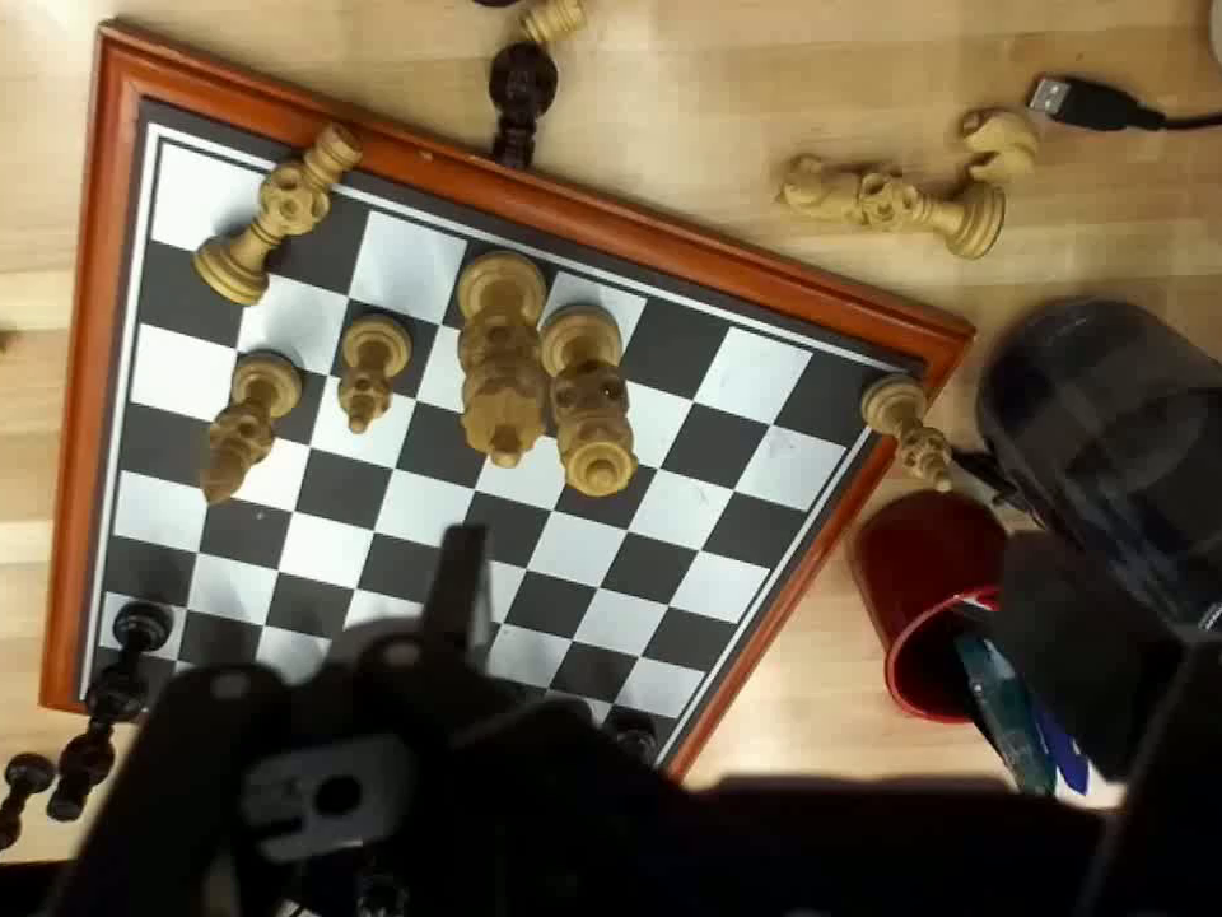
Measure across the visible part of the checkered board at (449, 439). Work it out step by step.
Real span ≈ 33.9 cm
Edge pixels: (112, 400), (845, 485)
Apparent span = √((845 − 112)² + (485 − 400)²) = 738 px
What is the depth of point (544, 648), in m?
0.503
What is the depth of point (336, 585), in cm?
47.6
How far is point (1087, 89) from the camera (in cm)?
36.6
